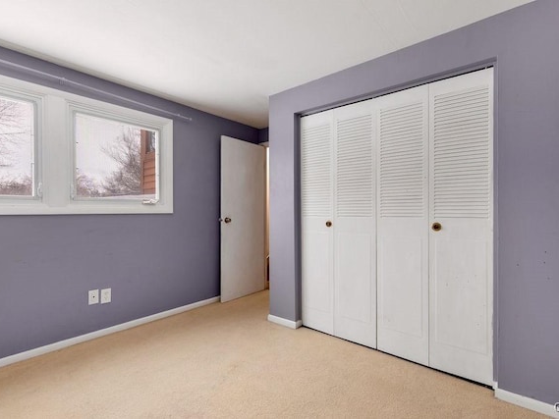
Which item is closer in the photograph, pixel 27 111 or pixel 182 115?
pixel 27 111

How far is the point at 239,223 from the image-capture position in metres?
3.74

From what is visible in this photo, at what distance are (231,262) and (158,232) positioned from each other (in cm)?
97

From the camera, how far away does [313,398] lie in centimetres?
173

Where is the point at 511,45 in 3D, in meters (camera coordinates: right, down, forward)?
(1.29, -0.91, 1.68)

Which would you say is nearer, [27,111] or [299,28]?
[299,28]

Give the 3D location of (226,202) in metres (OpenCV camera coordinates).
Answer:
(-0.63, -0.08, 3.59)

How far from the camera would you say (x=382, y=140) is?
226 centimetres

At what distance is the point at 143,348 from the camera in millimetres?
2358

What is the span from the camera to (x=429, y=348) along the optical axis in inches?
80.6

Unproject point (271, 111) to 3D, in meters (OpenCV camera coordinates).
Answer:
(-0.08, -0.96, 2.92)

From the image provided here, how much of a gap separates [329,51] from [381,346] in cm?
222

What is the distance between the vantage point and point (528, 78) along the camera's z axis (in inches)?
64.2

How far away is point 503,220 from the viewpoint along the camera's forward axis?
5.59 feet

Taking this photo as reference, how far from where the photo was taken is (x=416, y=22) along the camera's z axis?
180 centimetres

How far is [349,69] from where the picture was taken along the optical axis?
2.38 metres

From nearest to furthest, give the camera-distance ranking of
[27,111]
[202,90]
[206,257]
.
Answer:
1. [27,111]
2. [202,90]
3. [206,257]

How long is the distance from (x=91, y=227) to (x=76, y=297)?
582mm

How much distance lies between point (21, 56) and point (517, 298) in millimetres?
3565

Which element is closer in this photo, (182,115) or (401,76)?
(401,76)

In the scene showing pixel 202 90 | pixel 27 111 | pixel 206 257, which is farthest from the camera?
pixel 206 257

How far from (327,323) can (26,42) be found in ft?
10.0

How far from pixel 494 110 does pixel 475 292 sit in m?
1.10
